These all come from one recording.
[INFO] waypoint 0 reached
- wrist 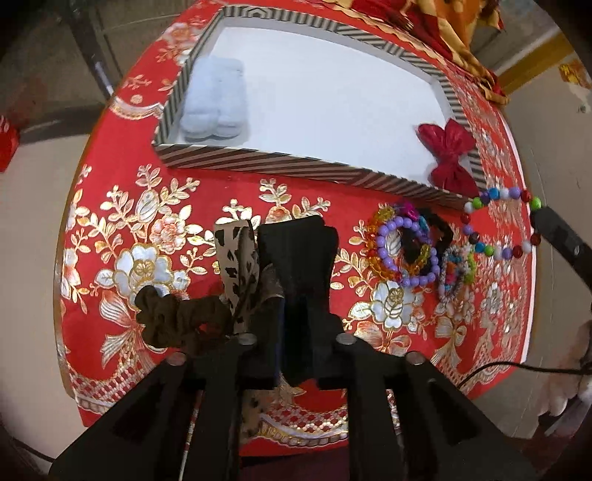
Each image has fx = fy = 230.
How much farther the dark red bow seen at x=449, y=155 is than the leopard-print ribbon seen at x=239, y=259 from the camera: 0.085 meters.
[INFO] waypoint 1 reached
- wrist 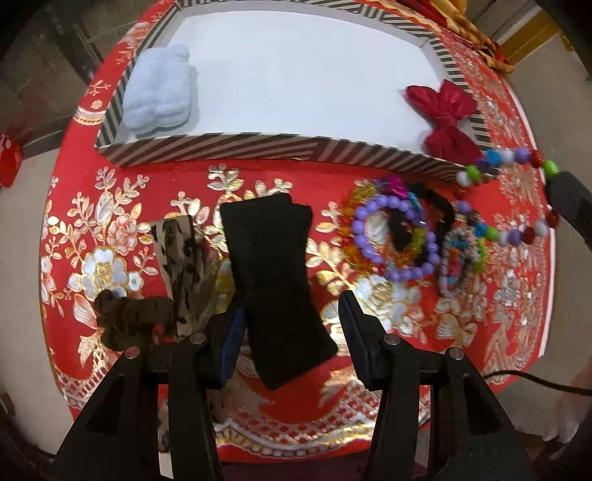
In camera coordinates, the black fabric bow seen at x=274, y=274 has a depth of 0.127 meters.
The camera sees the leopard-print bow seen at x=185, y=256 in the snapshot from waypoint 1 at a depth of 0.110 meters.
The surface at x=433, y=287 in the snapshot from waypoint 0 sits 0.198 meters from the camera.
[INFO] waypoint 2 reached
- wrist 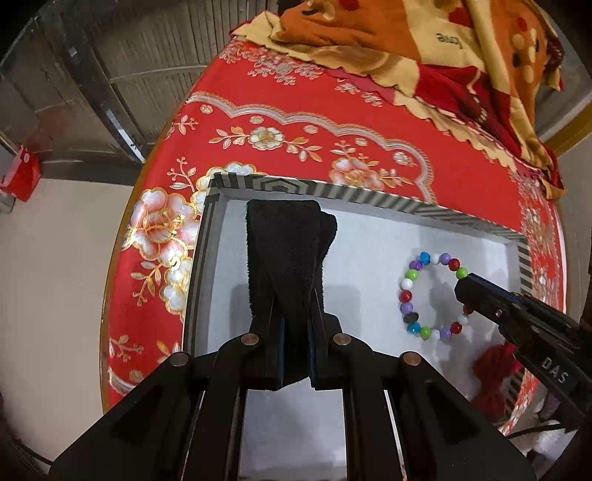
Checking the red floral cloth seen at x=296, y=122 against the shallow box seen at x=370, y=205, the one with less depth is the shallow box.
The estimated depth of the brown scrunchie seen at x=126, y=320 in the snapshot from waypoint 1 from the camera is 0.105 meters.
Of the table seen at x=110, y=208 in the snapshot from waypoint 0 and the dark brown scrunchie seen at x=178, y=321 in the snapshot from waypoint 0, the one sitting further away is the table.
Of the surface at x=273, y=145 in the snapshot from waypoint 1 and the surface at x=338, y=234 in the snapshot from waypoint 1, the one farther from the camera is the surface at x=338, y=234 in the snapshot from waypoint 1.
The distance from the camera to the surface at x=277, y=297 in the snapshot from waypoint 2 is 0.103 meters.
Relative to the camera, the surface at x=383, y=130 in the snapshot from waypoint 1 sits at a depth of 0.164 meters.
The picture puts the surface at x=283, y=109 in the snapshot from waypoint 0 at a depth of 0.181 meters.
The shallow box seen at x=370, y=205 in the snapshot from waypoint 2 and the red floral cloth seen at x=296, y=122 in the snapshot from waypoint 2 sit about 0.109 meters from each other.
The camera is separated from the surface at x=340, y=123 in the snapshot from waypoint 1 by 0.158 meters.
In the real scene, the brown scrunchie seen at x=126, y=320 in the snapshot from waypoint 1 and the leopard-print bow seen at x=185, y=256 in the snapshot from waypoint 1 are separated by 0.061 meters, point to point.
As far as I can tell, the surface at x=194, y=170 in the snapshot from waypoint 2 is 0.169 meters from the camera.
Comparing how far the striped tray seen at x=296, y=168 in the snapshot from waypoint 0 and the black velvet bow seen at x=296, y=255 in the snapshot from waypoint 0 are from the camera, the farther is the striped tray.
